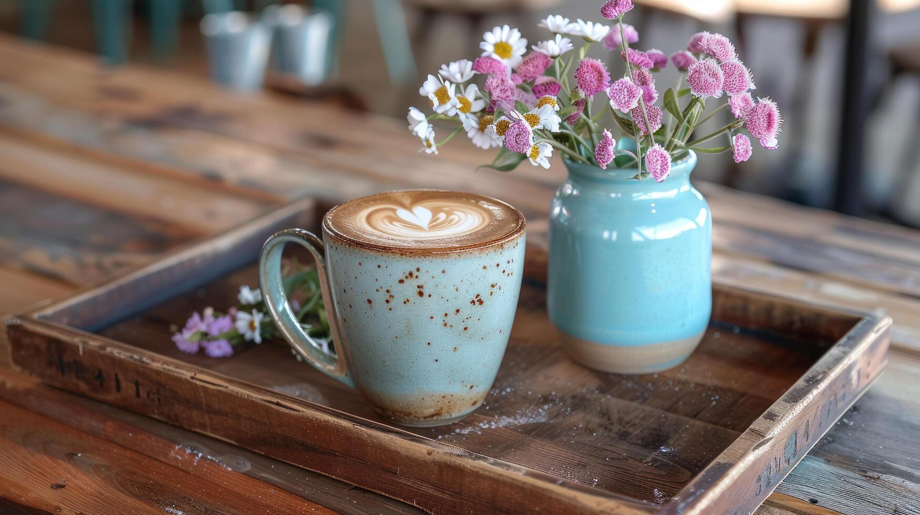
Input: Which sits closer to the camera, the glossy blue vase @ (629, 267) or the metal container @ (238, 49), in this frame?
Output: The glossy blue vase
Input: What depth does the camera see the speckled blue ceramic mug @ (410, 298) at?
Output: 58.9 cm
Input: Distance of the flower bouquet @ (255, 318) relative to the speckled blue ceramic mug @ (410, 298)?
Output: 14.1 cm
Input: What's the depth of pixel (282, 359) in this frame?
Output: 69.4 cm
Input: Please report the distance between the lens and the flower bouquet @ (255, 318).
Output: 70.4 cm
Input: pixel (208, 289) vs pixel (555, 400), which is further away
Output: Pixel (208, 289)
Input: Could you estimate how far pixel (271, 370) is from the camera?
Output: 68.2 cm
